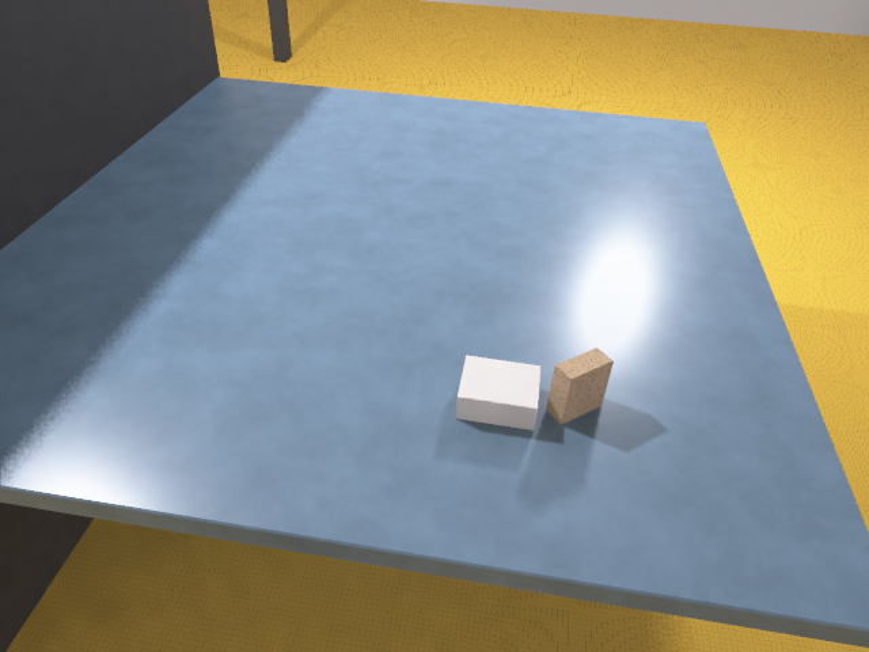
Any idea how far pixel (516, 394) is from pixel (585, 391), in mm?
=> 79 mm
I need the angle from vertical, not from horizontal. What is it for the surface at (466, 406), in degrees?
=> 0°
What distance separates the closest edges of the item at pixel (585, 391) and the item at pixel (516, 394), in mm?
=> 12 mm
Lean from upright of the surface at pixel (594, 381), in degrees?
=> 0°
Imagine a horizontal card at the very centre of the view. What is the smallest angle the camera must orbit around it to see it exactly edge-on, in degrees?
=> 39°
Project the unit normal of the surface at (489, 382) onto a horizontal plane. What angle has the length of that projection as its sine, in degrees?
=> 0°
